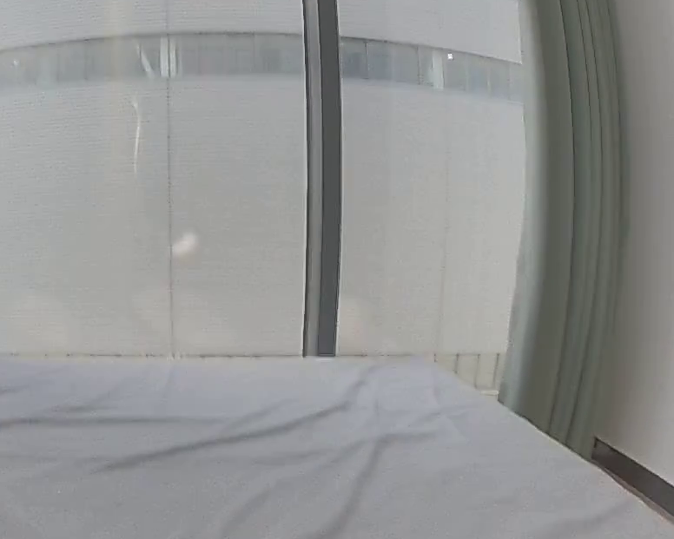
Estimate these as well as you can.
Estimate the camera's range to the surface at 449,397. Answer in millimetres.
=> 1149 millimetres
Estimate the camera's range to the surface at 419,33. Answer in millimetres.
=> 1561 millimetres
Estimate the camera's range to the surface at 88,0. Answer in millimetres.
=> 1320 millimetres
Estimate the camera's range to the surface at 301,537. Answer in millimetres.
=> 532 millimetres
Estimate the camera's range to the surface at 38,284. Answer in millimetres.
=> 1309 millimetres
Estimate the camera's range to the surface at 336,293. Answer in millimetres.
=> 1505 millimetres
